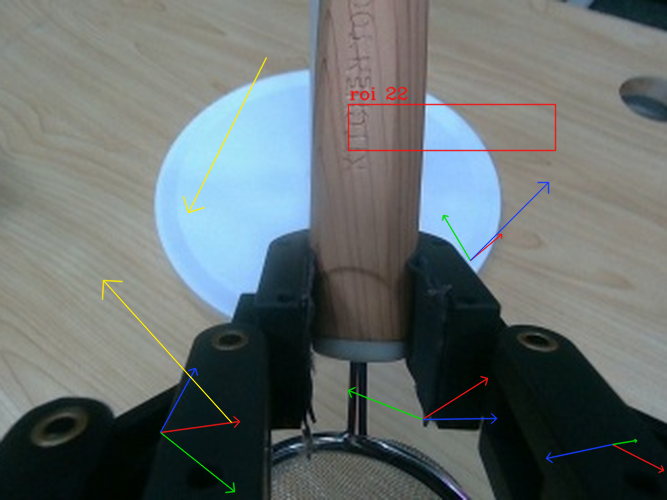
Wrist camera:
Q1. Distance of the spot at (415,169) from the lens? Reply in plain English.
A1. About 9.4cm from the camera.

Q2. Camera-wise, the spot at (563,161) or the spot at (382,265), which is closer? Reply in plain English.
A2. It looks like the spot at (382,265) is nearer.

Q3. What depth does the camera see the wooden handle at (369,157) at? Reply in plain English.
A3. It's about 9.0cm away.

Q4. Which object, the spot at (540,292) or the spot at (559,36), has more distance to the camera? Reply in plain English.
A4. the spot at (559,36)

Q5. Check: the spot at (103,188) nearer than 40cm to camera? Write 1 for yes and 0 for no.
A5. 1

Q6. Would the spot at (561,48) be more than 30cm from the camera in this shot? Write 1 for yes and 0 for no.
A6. 1

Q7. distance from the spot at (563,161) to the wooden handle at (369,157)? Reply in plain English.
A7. About 26.0cm apart.

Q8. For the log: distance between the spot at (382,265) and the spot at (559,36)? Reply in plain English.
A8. My estimate is 37.5cm.

